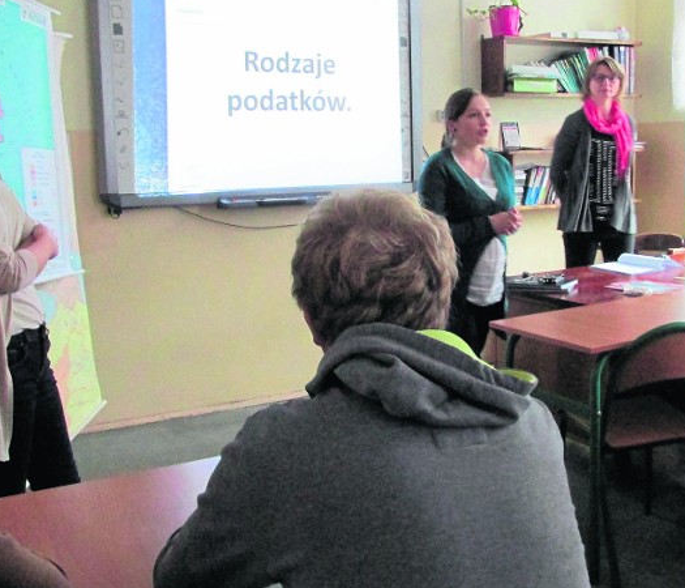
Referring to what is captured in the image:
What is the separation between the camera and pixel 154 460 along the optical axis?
11.5 feet

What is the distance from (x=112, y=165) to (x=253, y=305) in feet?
3.36

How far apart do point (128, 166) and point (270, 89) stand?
843mm

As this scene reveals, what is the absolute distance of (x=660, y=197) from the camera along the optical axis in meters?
5.49

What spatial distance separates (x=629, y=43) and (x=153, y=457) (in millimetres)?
3926

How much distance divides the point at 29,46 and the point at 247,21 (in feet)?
4.77

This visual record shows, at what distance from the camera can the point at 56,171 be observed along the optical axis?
2.95 metres

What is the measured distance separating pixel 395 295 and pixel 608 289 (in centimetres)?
246

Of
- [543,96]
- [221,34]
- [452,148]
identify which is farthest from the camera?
[543,96]

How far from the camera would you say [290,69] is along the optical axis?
4166 millimetres

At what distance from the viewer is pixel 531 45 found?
497 cm

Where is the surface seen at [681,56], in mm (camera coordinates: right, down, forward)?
(2166, -1512, 5206)

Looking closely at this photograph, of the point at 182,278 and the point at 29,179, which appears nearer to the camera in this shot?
the point at 29,179

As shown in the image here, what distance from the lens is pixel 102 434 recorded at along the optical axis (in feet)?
12.6

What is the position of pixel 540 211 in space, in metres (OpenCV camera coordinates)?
(1.27, -0.53, 5.18)

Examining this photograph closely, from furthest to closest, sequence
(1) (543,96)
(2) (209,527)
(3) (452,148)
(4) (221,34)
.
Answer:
1. (1) (543,96)
2. (4) (221,34)
3. (3) (452,148)
4. (2) (209,527)

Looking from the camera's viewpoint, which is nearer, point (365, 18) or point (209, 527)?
point (209, 527)

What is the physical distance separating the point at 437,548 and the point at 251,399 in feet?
11.6

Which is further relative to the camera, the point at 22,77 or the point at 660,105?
the point at 660,105

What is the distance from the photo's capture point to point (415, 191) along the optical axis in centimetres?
460

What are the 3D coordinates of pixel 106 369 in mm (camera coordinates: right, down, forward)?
(-1146, 364, 3894)

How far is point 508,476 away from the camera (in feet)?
2.91

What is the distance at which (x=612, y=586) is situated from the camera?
2323mm
